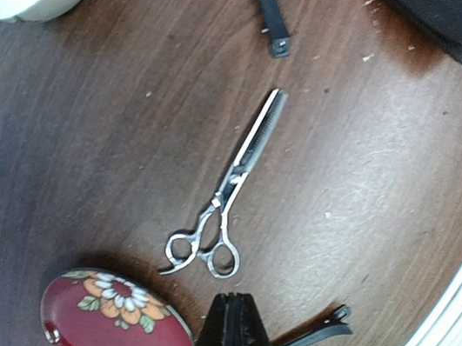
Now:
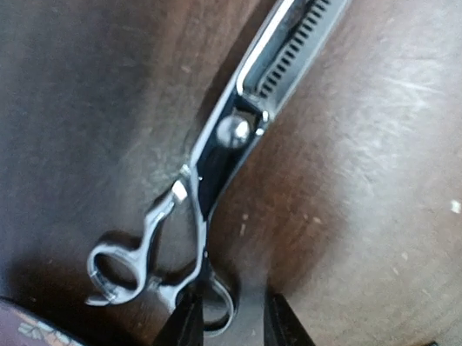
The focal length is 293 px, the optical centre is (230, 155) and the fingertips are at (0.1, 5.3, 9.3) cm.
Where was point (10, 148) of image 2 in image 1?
[125, 182]
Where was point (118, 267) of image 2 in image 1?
[182, 246]
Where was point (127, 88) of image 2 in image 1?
[195, 163]
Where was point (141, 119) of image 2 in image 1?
[199, 175]
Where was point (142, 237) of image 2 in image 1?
[197, 227]
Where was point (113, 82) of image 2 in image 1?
[189, 160]
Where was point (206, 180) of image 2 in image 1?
[224, 197]
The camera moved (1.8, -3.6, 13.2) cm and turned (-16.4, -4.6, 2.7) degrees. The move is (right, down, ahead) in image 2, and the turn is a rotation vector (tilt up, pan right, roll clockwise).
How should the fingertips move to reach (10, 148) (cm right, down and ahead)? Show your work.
Match in image 1: (125, 182)
Lens distortion: too large to triangulate
Depth ≈ 8.7 cm
Right of the camera ≈ -8.1 cm
Down from the camera ≈ -0.3 cm
Offset = (right, down, depth) − fingertips = (-8.1, -0.3, 8.7) − (0.1, 5.3, 9.3) = (-8.2, -5.6, -0.6) cm
If I closed now, would that point be between the fingertips? no
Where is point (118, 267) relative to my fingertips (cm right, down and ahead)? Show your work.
Match in image 1: (182, 246)
Lens distortion: significant, but it mostly cancels in the depth
Corrected for the turn = (182, 246) rotated by (16.4, 4.6, -2.7) degrees = (210, 160)
Parallax in y = 160 − 267 = -107 px
Pixels from centre = 160 − 155 = 5 px
Depth = (focal length × move down − pixels from centre × move ahead) ÷ parallax = (293 × (-3.6) − 5 × 13.2) ÷ (-107) = (-1054.8 − 66) ÷ (-107) = -1120.8 ÷ (-107) = 10.5 cm
Right of the camera ≈ -4.4 cm
Down from the camera ≈ 4.4 cm
Offset = (right, down, depth) − fingertips = (-4.4, 4.4, 10.5) − (0.1, 5.3, 9.3) = (-4.5, -0.9, 1.2) cm
If I closed now, would that point be between the fingertips? maybe
